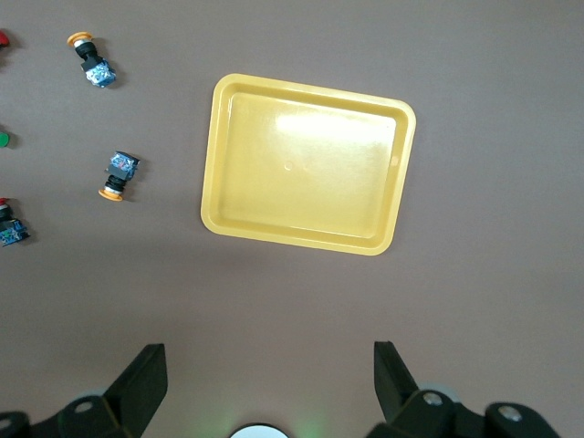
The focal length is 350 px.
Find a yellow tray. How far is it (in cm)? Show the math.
Position in the image: (307, 164)
Endpoints: (208, 150), (404, 181)
Apparent size = √((404 - 208)² + (181 - 150)²) = 198 px
Physical size ≈ 33.0 cm
Depth = focal length · physical size / apparent size = 350 · 33.0 / 198 = 58.3 cm
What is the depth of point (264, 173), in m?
0.616
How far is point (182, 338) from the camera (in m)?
0.671
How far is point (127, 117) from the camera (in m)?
0.598
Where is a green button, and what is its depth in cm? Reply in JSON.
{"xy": [5, 139], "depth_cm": 59.5}
